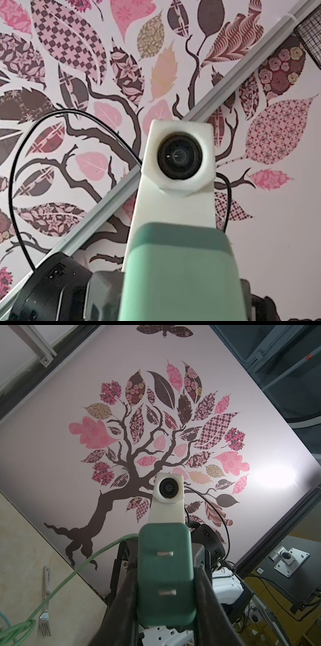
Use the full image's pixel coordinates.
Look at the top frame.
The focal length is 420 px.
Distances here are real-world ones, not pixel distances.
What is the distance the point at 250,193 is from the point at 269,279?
150 mm

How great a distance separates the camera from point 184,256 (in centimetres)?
9.6

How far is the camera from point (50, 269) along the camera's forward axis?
0.861ft

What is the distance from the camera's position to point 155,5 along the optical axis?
770 millimetres

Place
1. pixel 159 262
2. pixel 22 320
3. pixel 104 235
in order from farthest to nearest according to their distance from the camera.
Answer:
pixel 104 235, pixel 22 320, pixel 159 262

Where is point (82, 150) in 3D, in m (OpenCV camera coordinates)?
(-0.135, -0.016, 0.750)

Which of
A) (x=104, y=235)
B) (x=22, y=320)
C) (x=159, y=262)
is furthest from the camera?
(x=104, y=235)

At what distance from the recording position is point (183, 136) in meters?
0.200

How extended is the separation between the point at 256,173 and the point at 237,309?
0.696m

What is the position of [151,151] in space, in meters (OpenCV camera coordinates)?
(-0.004, -0.004, 0.202)

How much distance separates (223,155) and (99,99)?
0.782 feet

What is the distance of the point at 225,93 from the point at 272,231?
9.81 inches

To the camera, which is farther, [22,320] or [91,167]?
[91,167]

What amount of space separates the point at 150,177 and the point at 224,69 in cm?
60.4

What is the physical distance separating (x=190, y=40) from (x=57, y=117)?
0.271 m

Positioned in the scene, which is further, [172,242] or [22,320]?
[22,320]

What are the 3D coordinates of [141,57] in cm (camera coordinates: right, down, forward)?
(-3.3, -17.3, 76.4)

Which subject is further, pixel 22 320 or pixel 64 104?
pixel 64 104

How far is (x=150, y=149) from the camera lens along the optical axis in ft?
0.665

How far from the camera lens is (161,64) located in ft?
2.511

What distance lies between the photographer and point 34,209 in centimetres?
74.1

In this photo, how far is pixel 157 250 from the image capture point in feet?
0.320

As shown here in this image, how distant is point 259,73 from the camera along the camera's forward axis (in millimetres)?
775
